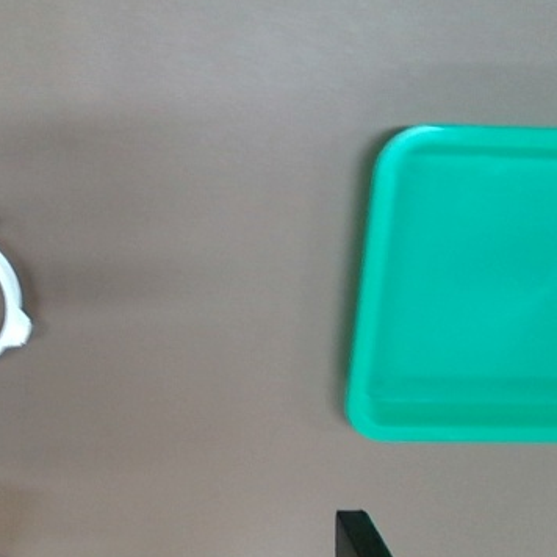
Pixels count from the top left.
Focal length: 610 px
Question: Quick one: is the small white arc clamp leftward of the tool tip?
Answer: Yes

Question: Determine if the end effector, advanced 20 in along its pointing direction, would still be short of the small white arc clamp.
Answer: No

